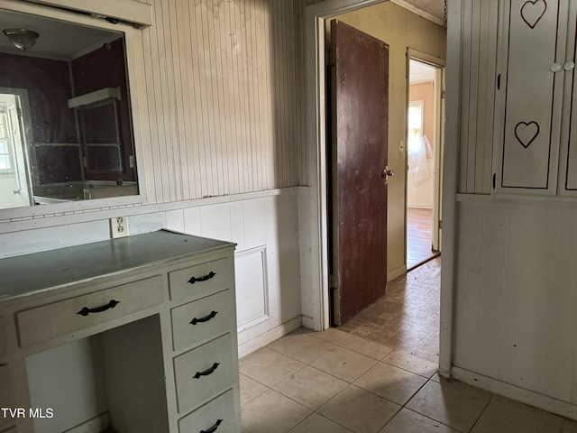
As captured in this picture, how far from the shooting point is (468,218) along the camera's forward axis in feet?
6.48

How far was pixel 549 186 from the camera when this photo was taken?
1.71 m

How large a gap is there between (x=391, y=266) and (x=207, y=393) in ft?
8.21

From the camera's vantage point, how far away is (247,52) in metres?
2.25

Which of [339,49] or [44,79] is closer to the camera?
[44,79]

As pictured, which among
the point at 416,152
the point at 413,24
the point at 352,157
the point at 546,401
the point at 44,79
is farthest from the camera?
the point at 416,152

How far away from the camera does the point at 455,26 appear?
1871mm

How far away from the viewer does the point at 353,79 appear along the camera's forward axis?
2727 mm

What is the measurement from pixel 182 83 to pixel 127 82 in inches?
11.2

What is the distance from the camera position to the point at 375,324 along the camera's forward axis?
2.80 m

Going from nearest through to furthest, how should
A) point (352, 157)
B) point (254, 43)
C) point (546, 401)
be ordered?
point (546, 401) < point (254, 43) < point (352, 157)

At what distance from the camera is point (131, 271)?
1305mm

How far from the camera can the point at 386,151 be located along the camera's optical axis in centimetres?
322

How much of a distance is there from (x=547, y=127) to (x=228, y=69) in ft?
5.16

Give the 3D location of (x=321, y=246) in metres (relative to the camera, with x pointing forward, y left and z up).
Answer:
(2.64, -0.22, -0.20)

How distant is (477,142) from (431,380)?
49.7 inches

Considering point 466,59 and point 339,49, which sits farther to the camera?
point 339,49

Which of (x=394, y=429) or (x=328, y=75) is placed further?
(x=328, y=75)

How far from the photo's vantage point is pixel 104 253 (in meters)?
1.51

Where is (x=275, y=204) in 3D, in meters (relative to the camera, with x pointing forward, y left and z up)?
(2.50, 0.08, 0.08)

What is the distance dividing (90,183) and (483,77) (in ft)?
6.03

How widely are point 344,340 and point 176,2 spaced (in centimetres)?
216

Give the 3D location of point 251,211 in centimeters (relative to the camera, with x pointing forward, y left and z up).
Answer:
(235, 22, 3)
